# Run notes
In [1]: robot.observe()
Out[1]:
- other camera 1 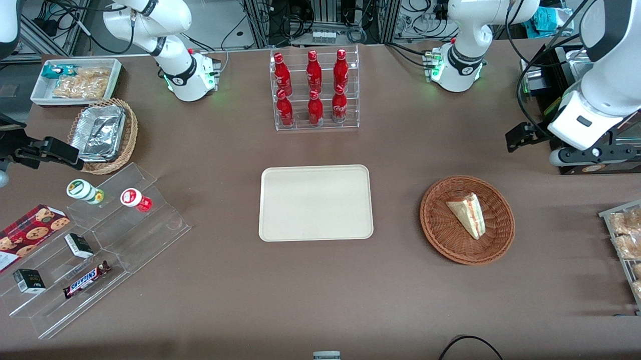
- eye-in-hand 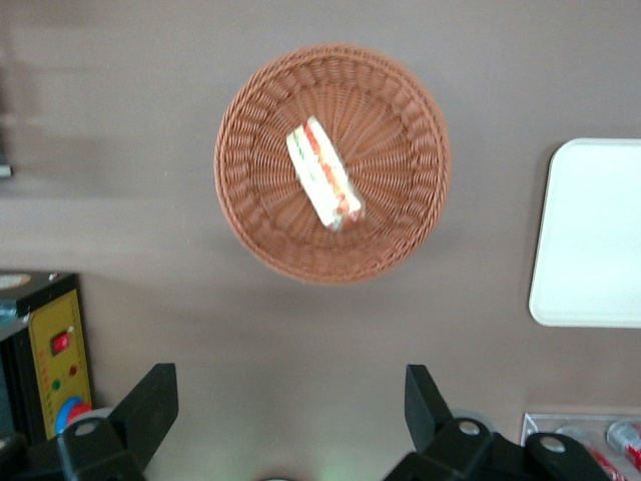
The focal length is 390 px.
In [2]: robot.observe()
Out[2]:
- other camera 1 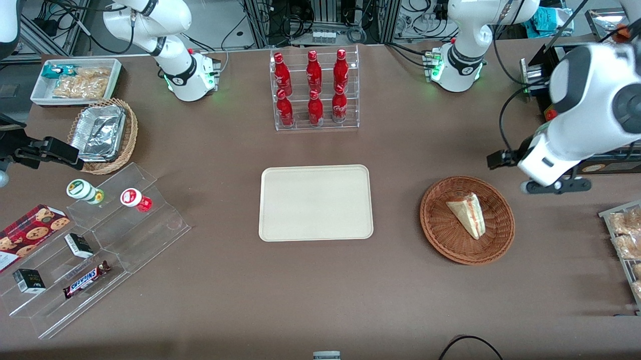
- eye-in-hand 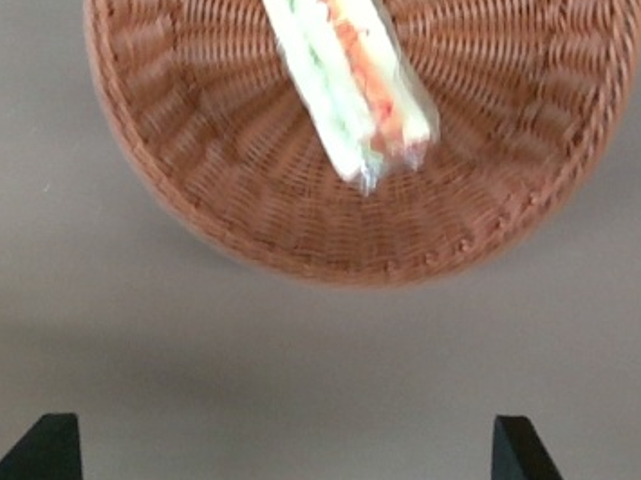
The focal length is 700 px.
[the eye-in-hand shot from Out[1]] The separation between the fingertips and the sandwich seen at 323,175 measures 12.1 inches.
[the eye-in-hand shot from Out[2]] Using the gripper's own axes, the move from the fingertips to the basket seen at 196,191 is 2.9 inches to the left, 0.6 inches up and 10.2 inches forward.
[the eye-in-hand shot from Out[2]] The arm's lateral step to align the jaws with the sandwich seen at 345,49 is 0.5 inches to the right.
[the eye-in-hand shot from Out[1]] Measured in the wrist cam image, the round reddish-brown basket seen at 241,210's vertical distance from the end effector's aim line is 1.6 inches up.
